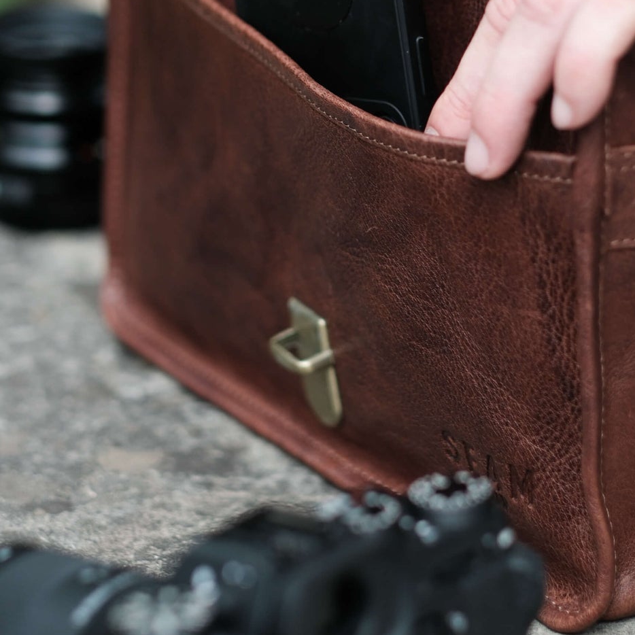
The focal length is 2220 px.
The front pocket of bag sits 68.0 centimeters from the camera.
